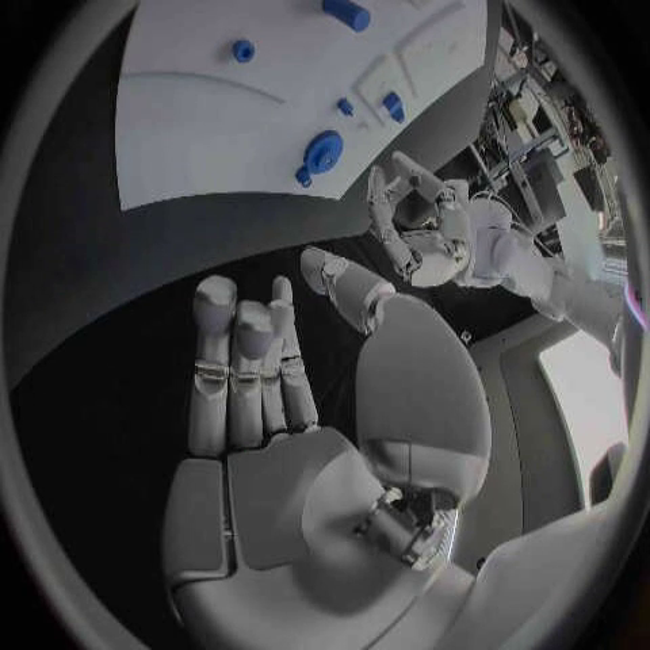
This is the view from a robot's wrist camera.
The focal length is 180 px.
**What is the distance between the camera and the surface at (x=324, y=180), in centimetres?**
30.0

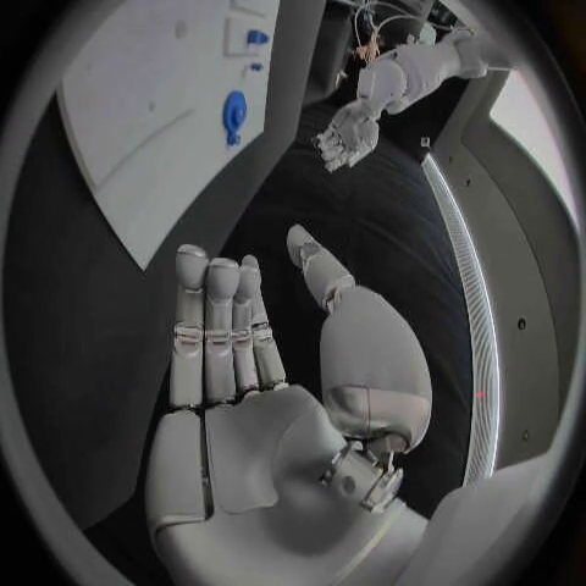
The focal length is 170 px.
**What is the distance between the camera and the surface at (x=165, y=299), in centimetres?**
24.9

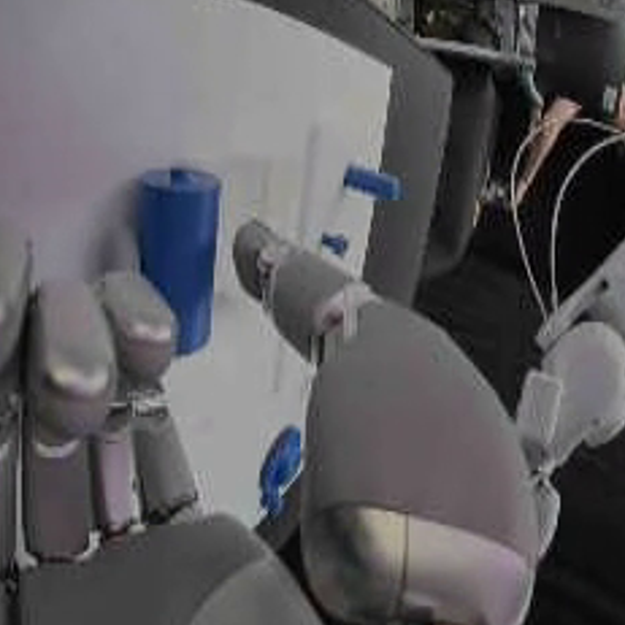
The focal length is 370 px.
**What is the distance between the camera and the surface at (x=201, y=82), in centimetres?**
14.2

